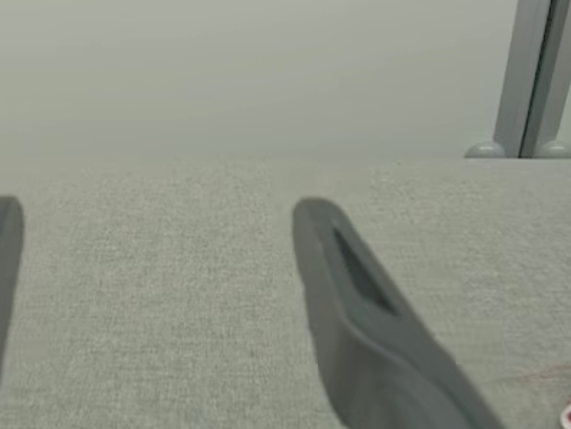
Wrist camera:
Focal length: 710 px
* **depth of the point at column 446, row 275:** 33 centimetres
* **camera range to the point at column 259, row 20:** 69 centimetres
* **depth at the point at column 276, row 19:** 69 centimetres
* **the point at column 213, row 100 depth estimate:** 73 centimetres
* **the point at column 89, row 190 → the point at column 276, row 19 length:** 35 centimetres
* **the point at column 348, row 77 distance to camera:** 73 centimetres
